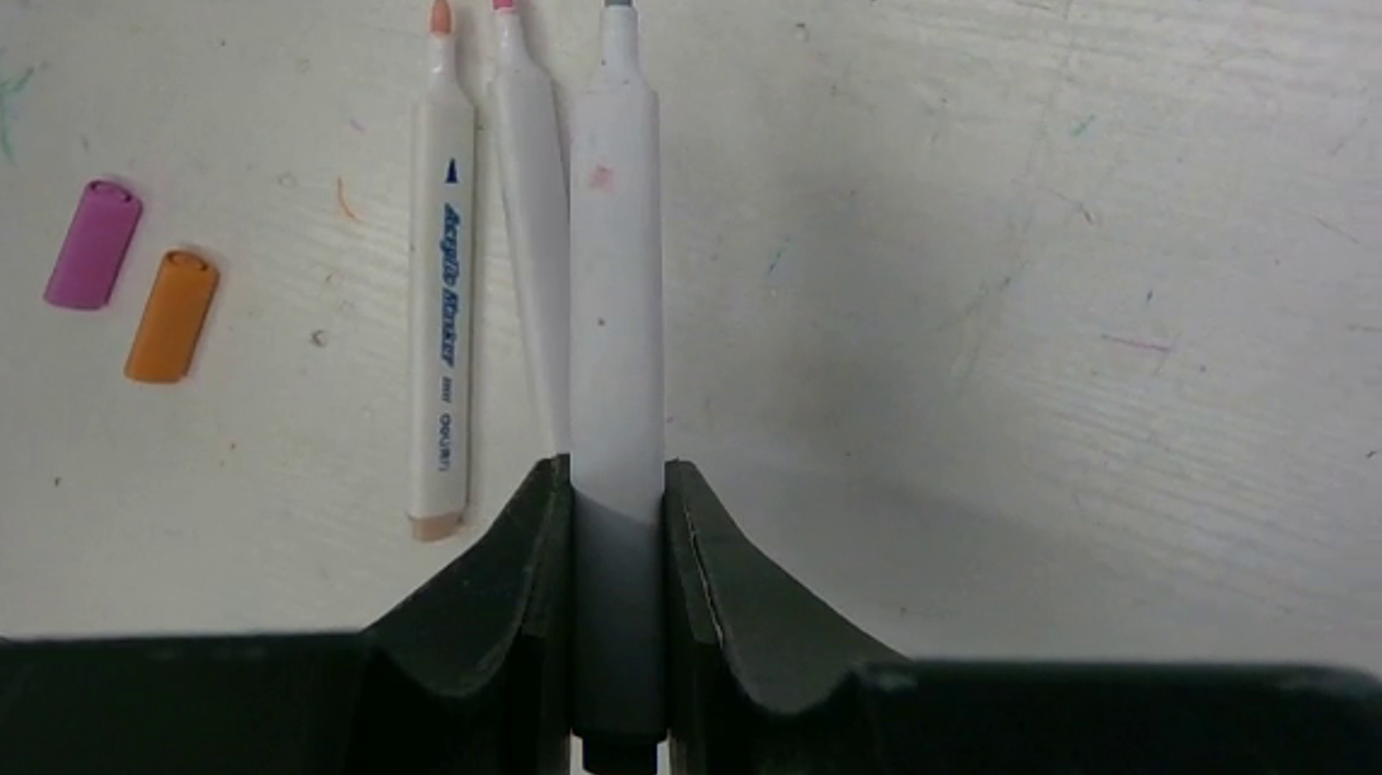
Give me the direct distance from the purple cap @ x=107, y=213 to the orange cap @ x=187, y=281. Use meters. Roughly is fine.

0.03 m or so.

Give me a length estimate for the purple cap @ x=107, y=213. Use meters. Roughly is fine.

It's about 0.03 m long.

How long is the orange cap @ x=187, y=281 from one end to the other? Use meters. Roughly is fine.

Around 0.03 m long.

